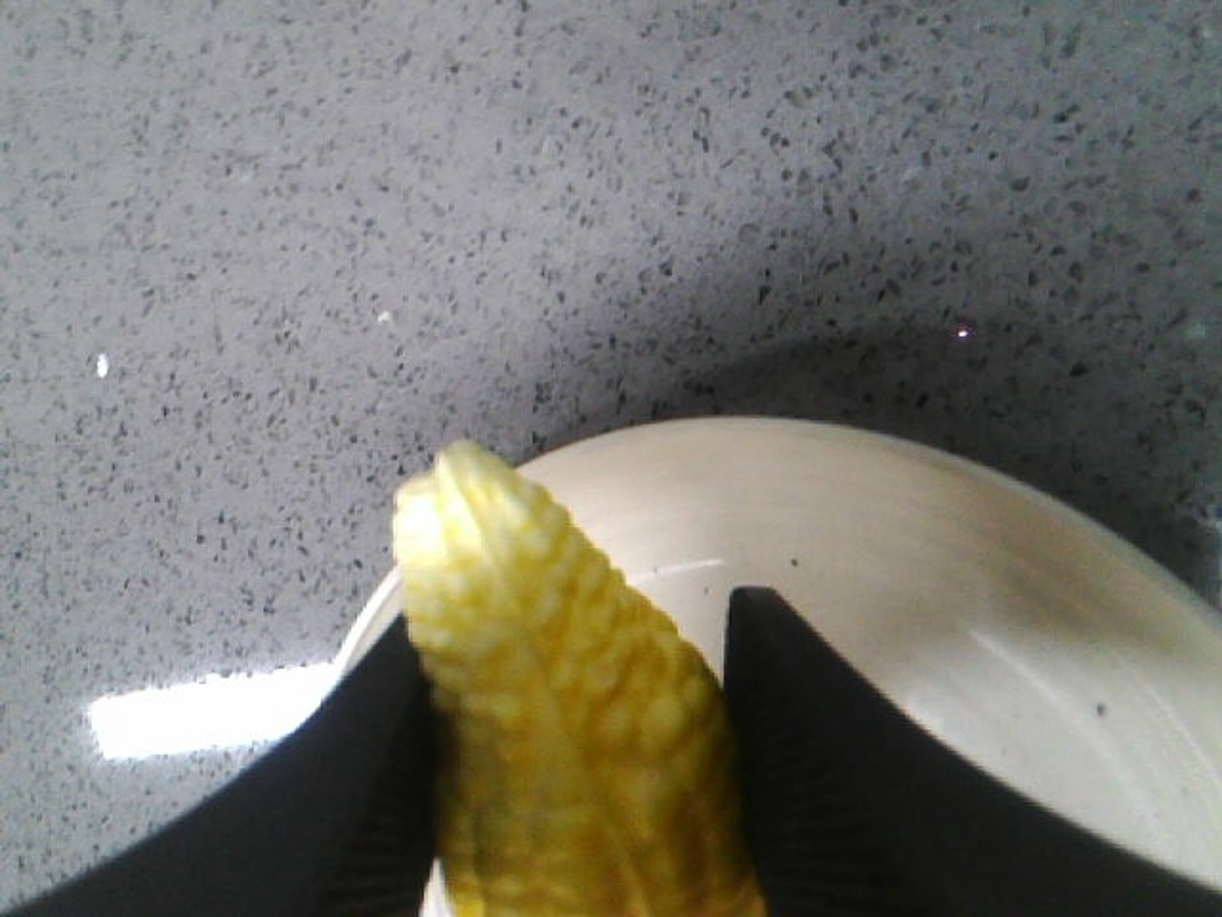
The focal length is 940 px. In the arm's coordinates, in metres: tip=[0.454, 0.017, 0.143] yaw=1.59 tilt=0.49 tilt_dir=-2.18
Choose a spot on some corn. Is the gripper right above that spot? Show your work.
Corn: at (587, 782)
Where the gripper would land: (592, 653)
Error right in the picture ≈ 0.009 m
Error up in the picture ≈ -0.004 m
Picture right, in the arm's axes = (cos(yaw), sin(yaw)) = (cos(1.59), sin(1.59)) = (-0.019, 1.000)
Picture up, in the arm's axes = (-sin(yaw), cos(yaw)) = (-1.000, -0.019)
Move = error right × picture right + error up × picture up = 0.009 × (-0.019, 1.000) + (-0.004) × (-1.000, -0.019) = (0.004, 0.009) m
New position = tip + move = (0.454, 0.017) + (0.004, 0.009) = (0.458, 0.026) m
Length of the move = √(0.004² + 0.009²) = 0.010 m
Lined up (within 0.02 m)? 0.010 < 0.02, so yes
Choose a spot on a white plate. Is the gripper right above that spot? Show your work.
White plate: at (1037, 640)
Where the gripper would land: (592, 653)
Error right in the picture ≈ 0.055 m
Error up in the picture ≈ -0.009 m
Picture right, in the arm's axes = (cos(yaw), sin(yaw)) = (cos(1.59), sin(1.59)) = (-0.019, 1.000)
Picture up, in the arm's axes = (-sin(yaw), cos(yaw)) = (-1.000, -0.019)
Move = error right × picture right + error up × picture up = 0.055 × (-0.019, 1.000) + (-0.009) × (-1.000, -0.019) = (0.008, 0.055) m
New position = tip + move = (0.454, 0.017) + (0.008, 0.055) = (0.462, 0.072) m
Length of the move = √(0.008² + 0.055²) = 0.056 m
Lined up (within 0.02 m)? 0.056 ≥ 0.02, so no
